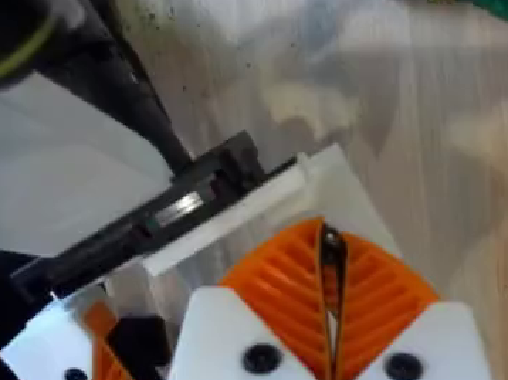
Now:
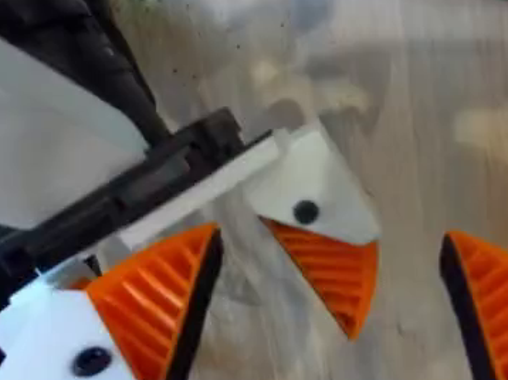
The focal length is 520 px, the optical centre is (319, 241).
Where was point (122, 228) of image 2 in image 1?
[146, 254]
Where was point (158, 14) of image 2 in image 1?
[167, 32]
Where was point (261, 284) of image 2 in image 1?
hidden
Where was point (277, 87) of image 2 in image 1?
[286, 105]
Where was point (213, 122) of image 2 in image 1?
[236, 149]
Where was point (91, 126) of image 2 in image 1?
[119, 154]
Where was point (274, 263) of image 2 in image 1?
hidden
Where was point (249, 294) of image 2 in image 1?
hidden
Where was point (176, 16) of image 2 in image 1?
[186, 34]
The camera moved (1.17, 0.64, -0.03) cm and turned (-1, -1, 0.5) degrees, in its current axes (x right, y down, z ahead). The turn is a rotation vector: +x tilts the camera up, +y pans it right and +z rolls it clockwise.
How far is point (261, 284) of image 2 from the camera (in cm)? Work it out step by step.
Same point in image 1: hidden, so can't triangulate
Depth by eye: about 41.8 cm
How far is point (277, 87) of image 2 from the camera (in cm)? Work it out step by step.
Same point in image 1: (286, 105)
Lens distortion: small
Without the rotation = (286, 105) rotated by (1, 1, -0.5) degrees = (294, 96)
Shift in x = 294 - 277 = 17 px
Pixels from centre = 294 - 319 = -25 px
Depth = (focal length * move right - pixels from centre * move ahead) / shift = (520 * 1.17 - (-25) * (-0.03)) / 17 = (608.4 - 0.75) / 17 = 607.65 / 17 = 35.7 cm
